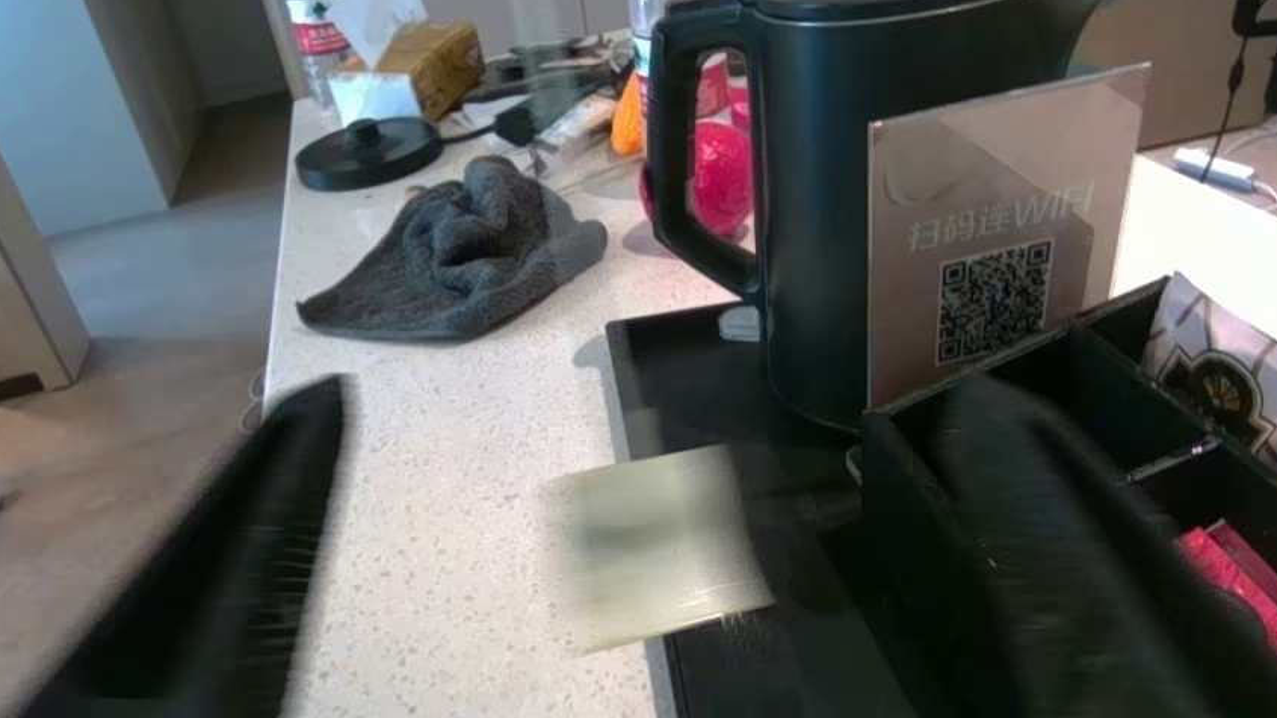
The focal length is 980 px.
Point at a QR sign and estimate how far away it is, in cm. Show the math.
Position in the image: (993, 286)
Opposite edges: (938, 315), (1049, 289)
Size in pixels = sqrt((1049 - 938)^2 + (315 - 289)^2) = 114 px
True size ≈ 4.7 cm
Depth = focal length * true size / size in pixels = 980 * 4.7 / 114 = 40.4 cm
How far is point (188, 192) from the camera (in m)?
3.511
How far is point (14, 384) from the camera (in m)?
2.402
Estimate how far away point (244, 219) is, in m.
3.131
